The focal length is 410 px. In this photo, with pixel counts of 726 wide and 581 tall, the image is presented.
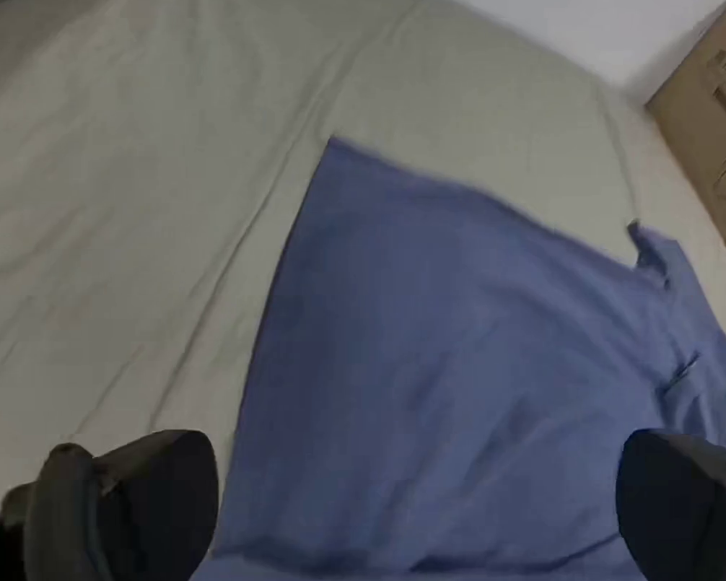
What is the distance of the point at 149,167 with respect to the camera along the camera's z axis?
322mm

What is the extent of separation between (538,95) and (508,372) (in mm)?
575

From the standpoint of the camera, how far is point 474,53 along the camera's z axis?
0.656 m

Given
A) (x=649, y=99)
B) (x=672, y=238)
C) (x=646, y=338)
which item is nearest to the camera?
(x=646, y=338)

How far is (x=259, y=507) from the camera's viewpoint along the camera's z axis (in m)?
0.228

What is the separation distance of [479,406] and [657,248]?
42.4cm

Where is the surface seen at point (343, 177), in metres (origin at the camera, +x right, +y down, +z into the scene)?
(-0.020, -0.106, 0.380)

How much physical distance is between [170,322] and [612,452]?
0.382 meters

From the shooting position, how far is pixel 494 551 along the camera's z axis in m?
0.247

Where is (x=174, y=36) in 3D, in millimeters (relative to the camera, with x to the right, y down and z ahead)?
(-248, -308, 419)

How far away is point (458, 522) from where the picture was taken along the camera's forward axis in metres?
0.254

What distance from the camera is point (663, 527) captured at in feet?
0.200

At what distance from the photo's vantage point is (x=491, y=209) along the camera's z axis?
419mm

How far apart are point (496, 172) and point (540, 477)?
1.143ft

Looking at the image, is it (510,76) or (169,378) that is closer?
(169,378)

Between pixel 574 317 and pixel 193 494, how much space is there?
39.3 cm

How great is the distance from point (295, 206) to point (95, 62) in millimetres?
311

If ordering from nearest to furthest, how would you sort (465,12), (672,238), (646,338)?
1. (646,338)
2. (672,238)
3. (465,12)

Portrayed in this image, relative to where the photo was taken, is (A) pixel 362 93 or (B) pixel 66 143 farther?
(A) pixel 362 93

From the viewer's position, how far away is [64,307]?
0.245 m

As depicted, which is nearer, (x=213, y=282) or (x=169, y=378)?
(x=169, y=378)

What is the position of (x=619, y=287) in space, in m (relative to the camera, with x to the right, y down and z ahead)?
(0.304, 0.002, 0.426)

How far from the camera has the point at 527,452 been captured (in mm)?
294
